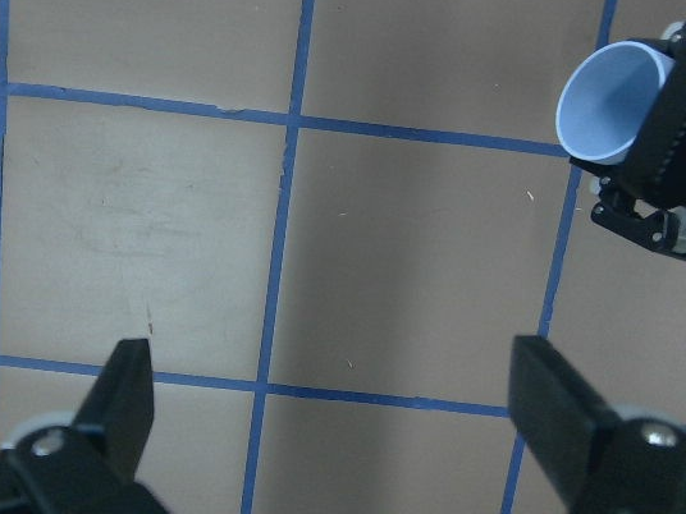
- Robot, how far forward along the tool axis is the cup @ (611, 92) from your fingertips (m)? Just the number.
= 0.231
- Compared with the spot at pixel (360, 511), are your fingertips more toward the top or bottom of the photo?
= top
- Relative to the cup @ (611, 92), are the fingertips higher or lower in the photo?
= lower
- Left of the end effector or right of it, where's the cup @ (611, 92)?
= right
